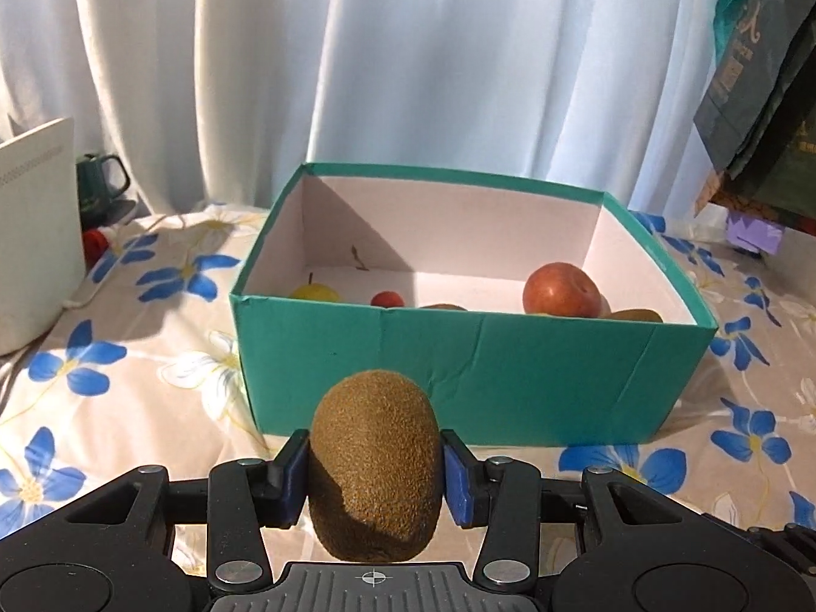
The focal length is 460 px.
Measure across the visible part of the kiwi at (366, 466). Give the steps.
Actual span ≈ 3.6 cm
Edge pixels: (309, 466), (441, 466)
Apparent span = 441 − 309 = 132 px
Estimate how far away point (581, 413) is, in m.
0.261
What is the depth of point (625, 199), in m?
0.611
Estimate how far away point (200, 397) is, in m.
0.303
